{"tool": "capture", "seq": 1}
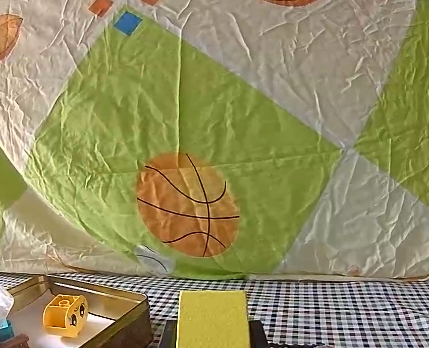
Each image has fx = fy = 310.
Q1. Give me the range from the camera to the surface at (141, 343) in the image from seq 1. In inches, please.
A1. 11.2 inches

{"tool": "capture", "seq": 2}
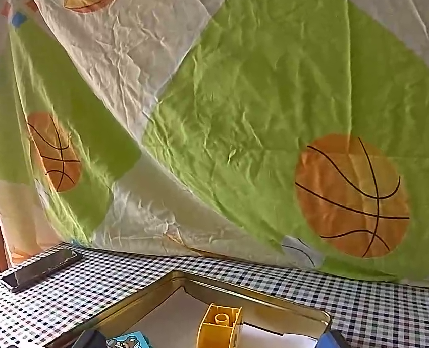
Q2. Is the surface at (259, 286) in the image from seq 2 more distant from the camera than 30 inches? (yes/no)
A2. No

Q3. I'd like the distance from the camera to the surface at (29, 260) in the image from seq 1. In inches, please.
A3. 20.5 inches

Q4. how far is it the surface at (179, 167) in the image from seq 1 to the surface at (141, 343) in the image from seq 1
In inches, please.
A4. 10.0 inches

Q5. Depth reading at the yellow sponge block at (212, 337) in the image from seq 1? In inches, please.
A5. 3.6 inches

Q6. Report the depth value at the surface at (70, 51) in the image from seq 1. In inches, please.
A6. 18.6 inches

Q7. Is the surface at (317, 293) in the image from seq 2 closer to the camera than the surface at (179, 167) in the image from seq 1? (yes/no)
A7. Yes

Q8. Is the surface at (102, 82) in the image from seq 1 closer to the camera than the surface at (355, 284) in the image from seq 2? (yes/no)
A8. No

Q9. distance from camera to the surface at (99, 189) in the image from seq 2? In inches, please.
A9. 20.7 inches

